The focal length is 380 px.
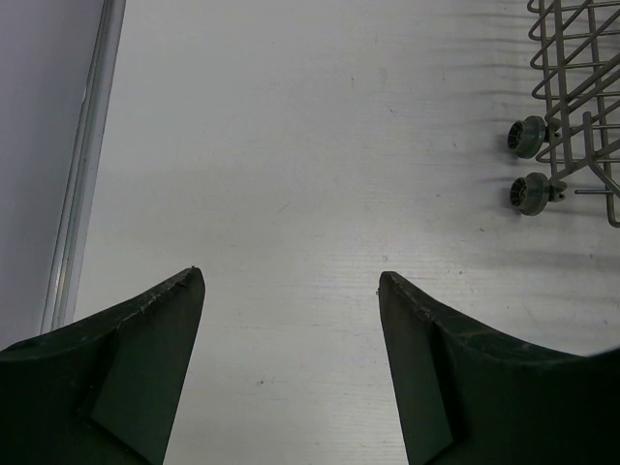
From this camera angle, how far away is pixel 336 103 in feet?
1.17

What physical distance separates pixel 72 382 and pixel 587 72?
46.9 centimetres

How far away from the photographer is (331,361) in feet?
0.99

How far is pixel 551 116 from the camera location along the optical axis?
29.3cm

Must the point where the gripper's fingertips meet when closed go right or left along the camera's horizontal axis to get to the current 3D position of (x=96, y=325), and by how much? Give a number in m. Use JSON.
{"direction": "left", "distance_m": 0.043}

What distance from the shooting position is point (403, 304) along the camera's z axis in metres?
0.11

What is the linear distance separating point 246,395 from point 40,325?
183 millimetres

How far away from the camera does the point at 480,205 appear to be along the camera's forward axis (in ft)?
1.09

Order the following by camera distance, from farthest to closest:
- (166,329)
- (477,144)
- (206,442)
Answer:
1. (477,144)
2. (206,442)
3. (166,329)

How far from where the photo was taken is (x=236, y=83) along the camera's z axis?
14.15 inches

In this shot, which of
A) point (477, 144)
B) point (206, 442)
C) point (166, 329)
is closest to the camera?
point (166, 329)

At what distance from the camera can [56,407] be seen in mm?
64

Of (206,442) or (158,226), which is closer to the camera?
(206,442)

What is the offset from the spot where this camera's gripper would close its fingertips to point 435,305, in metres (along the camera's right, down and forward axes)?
(0.041, 0.002, -0.047)

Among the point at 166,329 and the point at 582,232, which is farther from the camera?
the point at 582,232

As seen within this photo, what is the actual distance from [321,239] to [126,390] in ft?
0.81

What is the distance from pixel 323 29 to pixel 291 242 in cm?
21.8

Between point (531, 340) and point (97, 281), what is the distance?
361mm

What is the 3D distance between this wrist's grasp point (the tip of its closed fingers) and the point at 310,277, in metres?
0.17

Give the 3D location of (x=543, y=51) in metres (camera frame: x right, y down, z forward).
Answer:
(0.231, -0.176, 0.359)

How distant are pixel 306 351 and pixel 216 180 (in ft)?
0.54

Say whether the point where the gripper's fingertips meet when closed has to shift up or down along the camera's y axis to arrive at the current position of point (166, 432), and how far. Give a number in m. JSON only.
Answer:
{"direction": "down", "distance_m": 0.042}

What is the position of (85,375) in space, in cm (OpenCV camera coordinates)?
(-4.2, 2.7, 7.2)

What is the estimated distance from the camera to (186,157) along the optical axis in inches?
13.48

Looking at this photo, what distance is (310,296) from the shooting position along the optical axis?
0.31 meters

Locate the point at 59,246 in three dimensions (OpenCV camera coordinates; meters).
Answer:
(-0.213, 0.009, 0.330)

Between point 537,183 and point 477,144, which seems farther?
point 477,144
